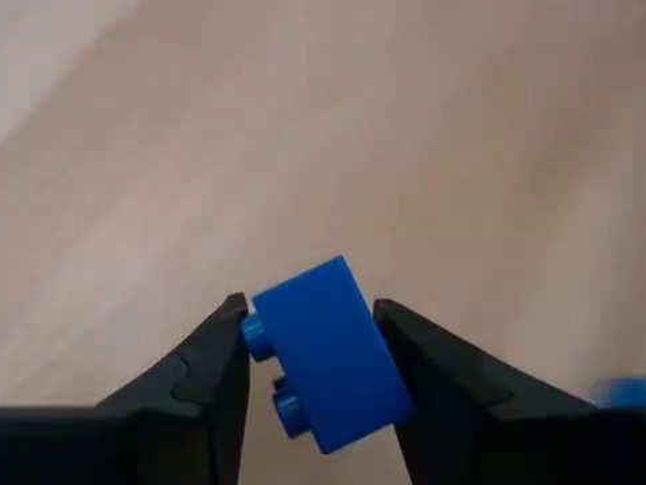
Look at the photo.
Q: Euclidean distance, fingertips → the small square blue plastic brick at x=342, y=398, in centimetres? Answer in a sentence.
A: The distance separating the small square blue plastic brick at x=342, y=398 from the fingertips is 3.2 centimetres.
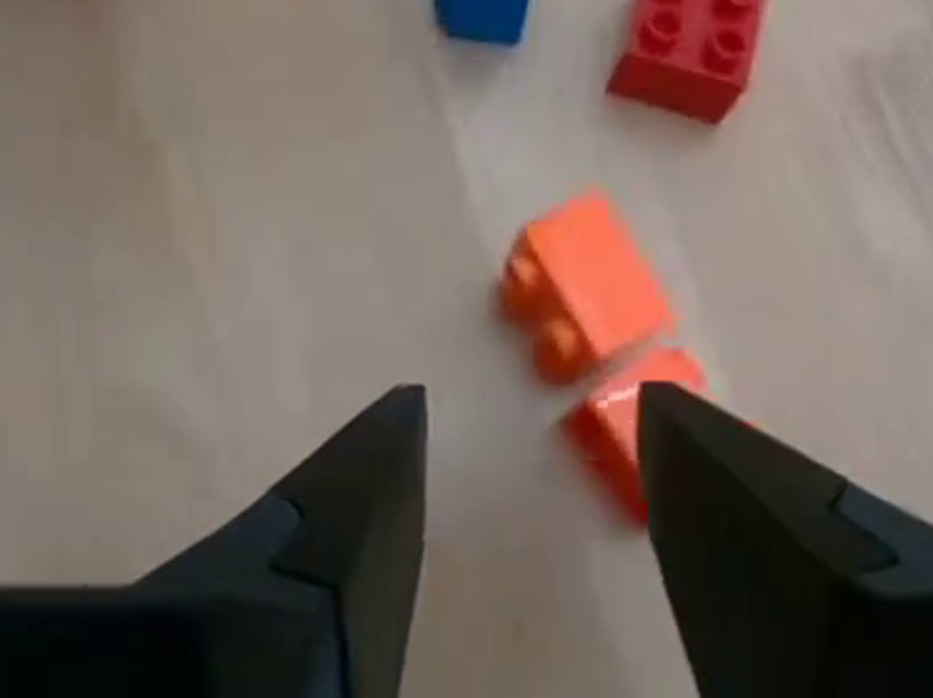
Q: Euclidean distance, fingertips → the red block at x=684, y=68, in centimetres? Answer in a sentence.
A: The distance separating the red block at x=684, y=68 from the fingertips is 11.9 centimetres.
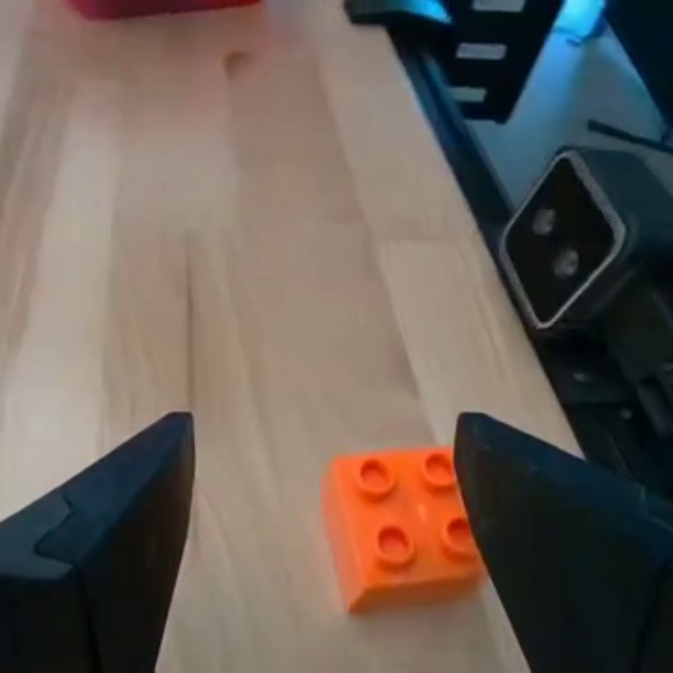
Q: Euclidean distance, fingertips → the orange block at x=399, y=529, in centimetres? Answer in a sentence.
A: The distance separating the orange block at x=399, y=529 from the fingertips is 4.1 centimetres.
